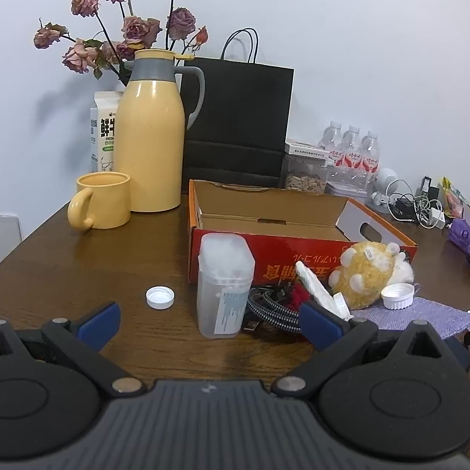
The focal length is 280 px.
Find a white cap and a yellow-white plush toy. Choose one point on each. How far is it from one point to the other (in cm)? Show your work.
White cap: pixel (159, 297), depth ≈ 29.6 cm
Yellow-white plush toy: pixel (369, 272), depth ≈ 24.6 cm
Difference in the image plane ≈ 21.5 cm
Depth difference = 29.6 − 24.6 = 5.0 cm
Straight-line distance = √(difference in the image plane² + depth difference²) = √(21.5² + 5.0²) = 22.1 cm
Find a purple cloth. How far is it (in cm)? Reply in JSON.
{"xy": [410, 314], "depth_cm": 23.0}
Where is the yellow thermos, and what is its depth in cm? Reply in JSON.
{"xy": [149, 133], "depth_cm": 46.7}
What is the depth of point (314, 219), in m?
0.547
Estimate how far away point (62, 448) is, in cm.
3.5
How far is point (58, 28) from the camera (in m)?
0.442
